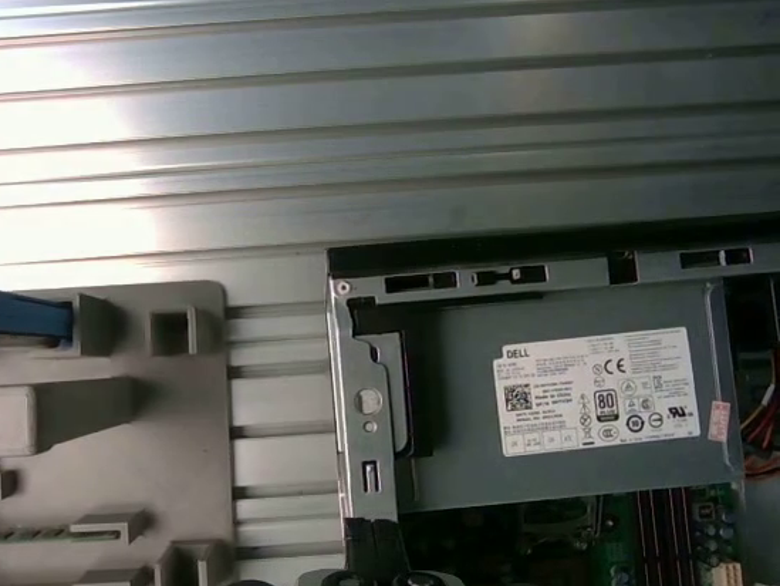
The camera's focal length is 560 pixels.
the power supply width - 7.8 centimetres.
the power supply camera depth - 21.6 centimetres.
